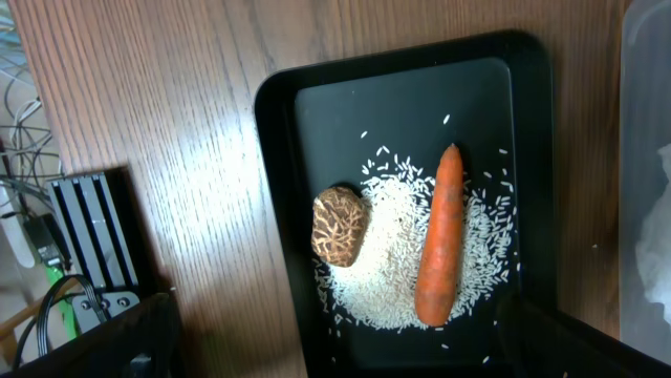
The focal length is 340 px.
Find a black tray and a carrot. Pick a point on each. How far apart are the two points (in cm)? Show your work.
Black tray: pixel (476, 79), depth ~ 23.9 cm
Carrot: pixel (436, 276), depth ~ 25.2 cm
Difference in the image plane ~ 14.4 cm
Depth difference = 25.2 - 23.9 = 1.3 cm
Straight-line distance = sqrt(difference in the image plane**2 + depth difference**2) = sqrt(14.4**2 + 1.3**2) = 14.5 cm
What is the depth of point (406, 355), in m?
0.300
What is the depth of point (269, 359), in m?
0.326
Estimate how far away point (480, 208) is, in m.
0.260
